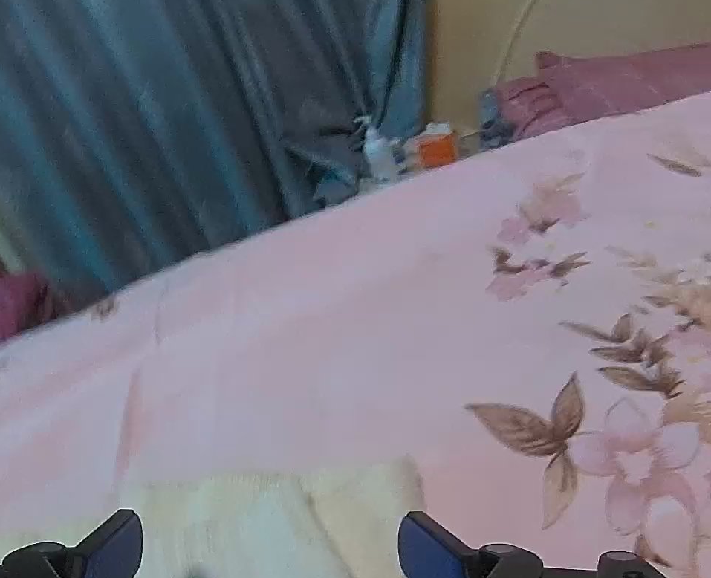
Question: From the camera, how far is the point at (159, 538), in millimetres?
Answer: 199mm

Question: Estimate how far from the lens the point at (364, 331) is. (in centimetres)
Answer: 27.9cm

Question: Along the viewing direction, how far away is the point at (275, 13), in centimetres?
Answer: 122.5cm

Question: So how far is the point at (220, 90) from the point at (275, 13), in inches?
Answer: 9.3in

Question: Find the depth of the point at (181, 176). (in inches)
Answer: 54.2in

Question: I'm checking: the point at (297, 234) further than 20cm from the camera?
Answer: yes

